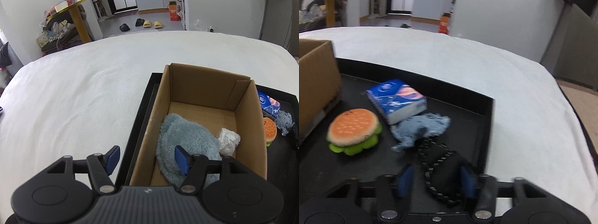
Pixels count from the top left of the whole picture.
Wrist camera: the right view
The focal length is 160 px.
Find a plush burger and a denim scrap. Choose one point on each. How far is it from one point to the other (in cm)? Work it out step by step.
Plush burger: pixel (353, 130), depth ~ 15.1 cm
Denim scrap: pixel (419, 129), depth ~ 16.8 cm
Gap in the image plane ~ 6.9 cm
Depth gap = 16.8 - 15.1 = 1.7 cm
Total distance = sqrt(gap in the image plane**2 + depth gap**2) = sqrt(6.9**2 + 1.7**2) = 7.1 cm
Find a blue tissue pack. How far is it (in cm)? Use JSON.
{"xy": [397, 100], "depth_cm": 18.6}
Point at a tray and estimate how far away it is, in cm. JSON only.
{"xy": [464, 108], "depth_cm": 23.8}
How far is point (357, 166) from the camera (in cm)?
15.6
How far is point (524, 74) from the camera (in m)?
0.39
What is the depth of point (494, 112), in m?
0.25
